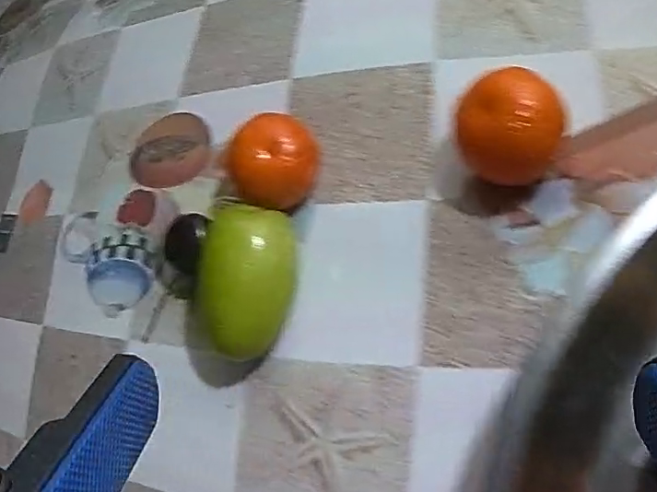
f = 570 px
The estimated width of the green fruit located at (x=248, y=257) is 3 cm.
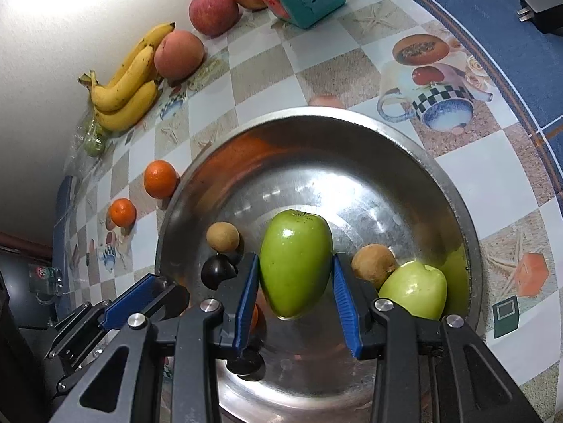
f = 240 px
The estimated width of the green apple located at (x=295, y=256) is 3 cm.
